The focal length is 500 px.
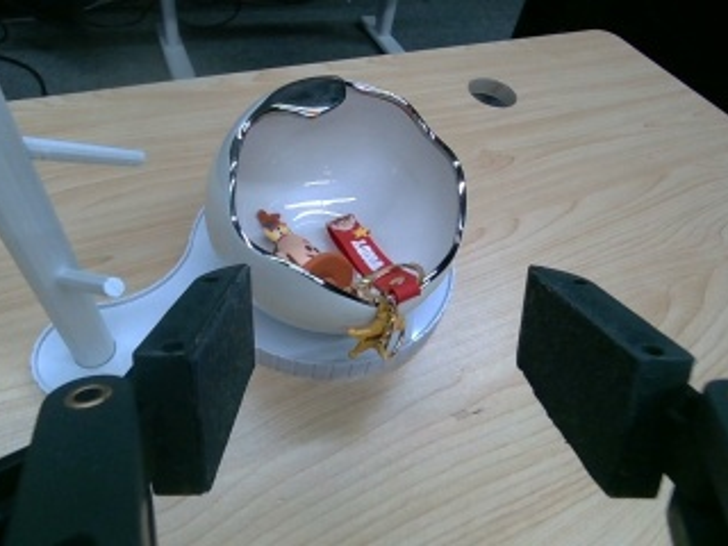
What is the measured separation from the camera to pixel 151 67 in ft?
4.924

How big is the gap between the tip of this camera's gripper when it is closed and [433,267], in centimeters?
15.1

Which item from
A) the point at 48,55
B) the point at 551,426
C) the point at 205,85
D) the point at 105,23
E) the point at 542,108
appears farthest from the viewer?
the point at 105,23

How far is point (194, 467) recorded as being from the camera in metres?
0.072

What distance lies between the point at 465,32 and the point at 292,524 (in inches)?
84.92

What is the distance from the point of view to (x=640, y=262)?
0.380m

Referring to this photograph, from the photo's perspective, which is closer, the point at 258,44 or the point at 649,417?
the point at 649,417

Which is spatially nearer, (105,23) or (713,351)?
(713,351)

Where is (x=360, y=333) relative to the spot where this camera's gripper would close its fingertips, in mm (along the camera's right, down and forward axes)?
(-6, 20, 113)

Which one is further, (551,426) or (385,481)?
(551,426)

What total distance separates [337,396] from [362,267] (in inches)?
2.85

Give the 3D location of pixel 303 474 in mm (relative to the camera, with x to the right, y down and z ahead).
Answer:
(-30, 100, 243)

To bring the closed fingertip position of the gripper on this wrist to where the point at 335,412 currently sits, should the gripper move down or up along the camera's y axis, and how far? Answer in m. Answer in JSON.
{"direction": "down", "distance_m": 0.068}

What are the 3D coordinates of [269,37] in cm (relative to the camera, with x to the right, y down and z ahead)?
(-33.5, -83.2, 172.7)

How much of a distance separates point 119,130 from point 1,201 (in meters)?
0.240

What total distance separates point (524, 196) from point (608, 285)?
0.310ft

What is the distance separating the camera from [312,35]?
1.793m

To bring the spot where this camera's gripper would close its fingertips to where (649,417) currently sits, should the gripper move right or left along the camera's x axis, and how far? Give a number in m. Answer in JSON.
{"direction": "right", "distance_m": 0.036}

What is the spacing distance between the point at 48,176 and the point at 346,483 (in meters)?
0.283

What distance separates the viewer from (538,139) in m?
0.456

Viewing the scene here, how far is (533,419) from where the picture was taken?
11.19 inches

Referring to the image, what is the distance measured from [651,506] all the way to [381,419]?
0.492 ft

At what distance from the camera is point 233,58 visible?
1.614 m

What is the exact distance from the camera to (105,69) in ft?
4.775

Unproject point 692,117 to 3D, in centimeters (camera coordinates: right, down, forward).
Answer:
(34.6, -16.4, 53.3)

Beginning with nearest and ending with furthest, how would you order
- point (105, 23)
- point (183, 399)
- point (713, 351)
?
point (183, 399) < point (713, 351) < point (105, 23)

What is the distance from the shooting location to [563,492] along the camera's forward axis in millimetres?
261
